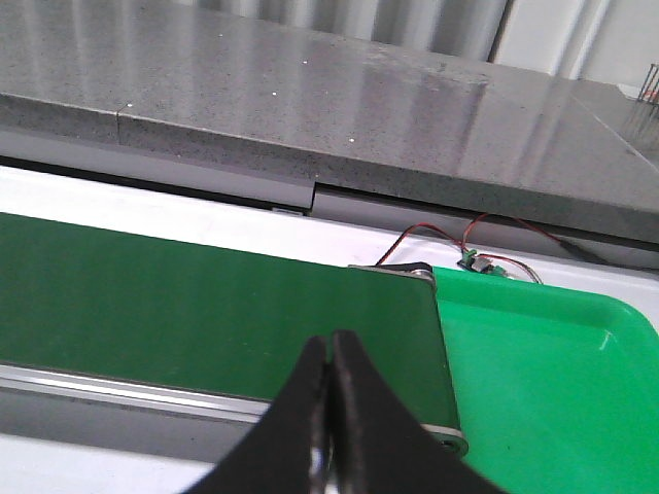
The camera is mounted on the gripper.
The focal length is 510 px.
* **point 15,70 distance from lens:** 62.1 cm.
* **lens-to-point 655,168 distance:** 71.3 cm.
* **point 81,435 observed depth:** 34.1 cm.
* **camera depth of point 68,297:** 35.7 cm.
